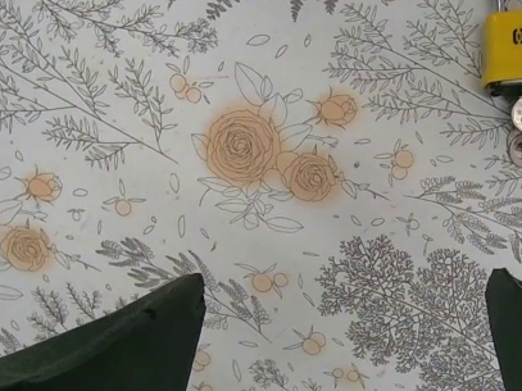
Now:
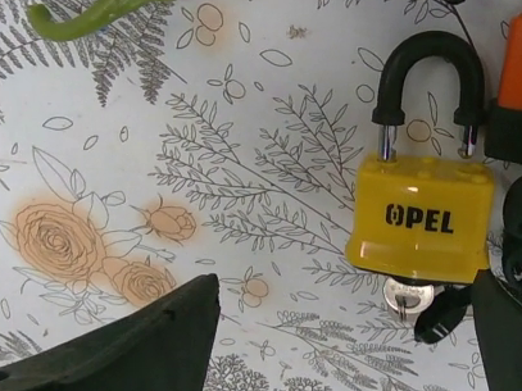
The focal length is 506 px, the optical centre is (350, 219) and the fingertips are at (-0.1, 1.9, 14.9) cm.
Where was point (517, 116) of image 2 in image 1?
out of view
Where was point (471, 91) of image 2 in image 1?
out of view
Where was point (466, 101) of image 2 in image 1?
out of view
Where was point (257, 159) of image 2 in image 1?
[404, 45]
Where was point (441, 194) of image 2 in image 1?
out of view
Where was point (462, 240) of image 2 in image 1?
out of view
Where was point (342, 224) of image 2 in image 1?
[468, 87]
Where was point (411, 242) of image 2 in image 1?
out of view
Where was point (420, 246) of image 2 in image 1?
out of view
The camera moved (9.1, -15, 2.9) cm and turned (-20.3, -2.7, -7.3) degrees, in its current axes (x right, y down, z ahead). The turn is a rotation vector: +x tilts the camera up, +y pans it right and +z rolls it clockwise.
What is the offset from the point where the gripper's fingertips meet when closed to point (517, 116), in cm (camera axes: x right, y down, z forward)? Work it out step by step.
In image 1: out of view, so can't triangulate
Depth by eye ≈ 14.7 cm
Right of the camera = (x − centre x) × depth / focal length = (517 − 350) × 14.7 / 506 = 4.9 cm
Down from the camera = (y − centre y) × depth / focal length = (116 − 219) × 14.7 / 506 = -3.0 cm
Offset = (right, down, depth) − fingertips = (4.9, -3.0, 14.7) − (-0.1, 1.9, 14.9) = (5.0, -4.9, -0.2) cm
Would closing now pinch that exact spot? no
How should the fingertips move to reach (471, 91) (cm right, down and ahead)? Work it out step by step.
In image 1: out of view, so can't triangulate
Depth by eye ≈ 15.8 cm
Right of the camera = (x − centre x) × depth / focal length = (471 − 350) × 15.8 / 506 = 3.8 cm
Down from the camera = (y − centre y) × depth / focal length = (91 − 219) × 15.8 / 506 = -4.0 cm
Offset = (right, down, depth) − fingertips = (3.8, -4.0, 15.8) − (-0.1, 1.9, 14.9) = (3.9, -5.9, 0.9) cm
Would closing now pinch that exact spot? no
